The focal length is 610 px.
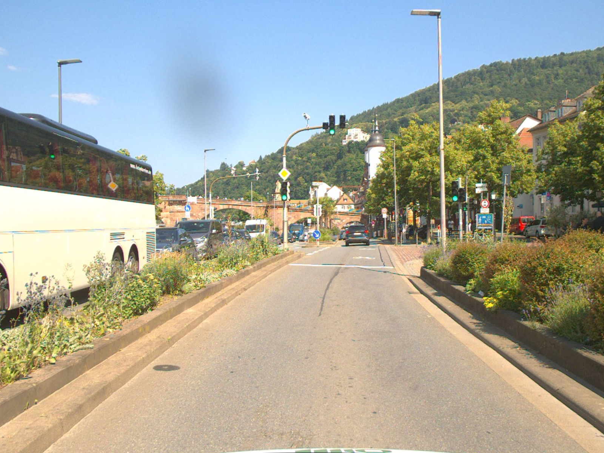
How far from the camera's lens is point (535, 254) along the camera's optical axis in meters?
7.71

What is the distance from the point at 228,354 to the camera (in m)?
7.08

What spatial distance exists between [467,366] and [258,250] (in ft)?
47.2

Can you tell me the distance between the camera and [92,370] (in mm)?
5597

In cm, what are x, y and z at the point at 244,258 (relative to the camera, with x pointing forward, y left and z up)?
(1718, 163, -84)

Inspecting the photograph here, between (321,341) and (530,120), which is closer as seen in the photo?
(321,341)

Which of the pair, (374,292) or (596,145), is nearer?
(374,292)

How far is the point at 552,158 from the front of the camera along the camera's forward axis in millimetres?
48911

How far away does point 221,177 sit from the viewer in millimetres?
48121

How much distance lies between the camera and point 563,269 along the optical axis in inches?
294

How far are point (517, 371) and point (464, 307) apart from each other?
164 inches

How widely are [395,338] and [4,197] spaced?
617 cm

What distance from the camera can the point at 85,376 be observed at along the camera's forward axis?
5.44m

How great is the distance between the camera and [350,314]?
10236mm

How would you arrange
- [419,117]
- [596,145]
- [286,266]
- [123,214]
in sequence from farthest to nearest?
1. [419,117]
2. [596,145]
3. [286,266]
4. [123,214]

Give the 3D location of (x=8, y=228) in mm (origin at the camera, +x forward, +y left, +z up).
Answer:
(9427, 4501, -23)

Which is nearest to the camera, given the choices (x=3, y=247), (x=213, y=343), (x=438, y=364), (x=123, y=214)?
(x=438, y=364)

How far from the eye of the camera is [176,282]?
11.5 metres

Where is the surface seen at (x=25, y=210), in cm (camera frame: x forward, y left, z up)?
(1001, 451, 25)

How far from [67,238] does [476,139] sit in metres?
39.8

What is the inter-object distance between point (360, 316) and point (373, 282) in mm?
5911

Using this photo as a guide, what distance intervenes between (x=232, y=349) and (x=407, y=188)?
4451 centimetres

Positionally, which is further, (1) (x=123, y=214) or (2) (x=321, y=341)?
(1) (x=123, y=214)
